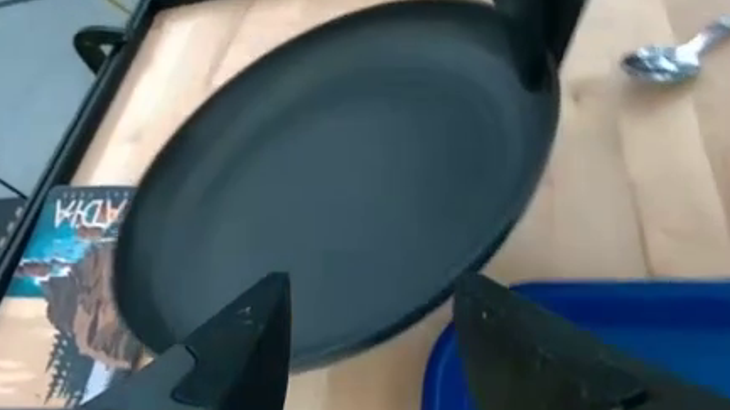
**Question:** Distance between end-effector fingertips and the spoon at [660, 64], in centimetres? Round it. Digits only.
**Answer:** 38

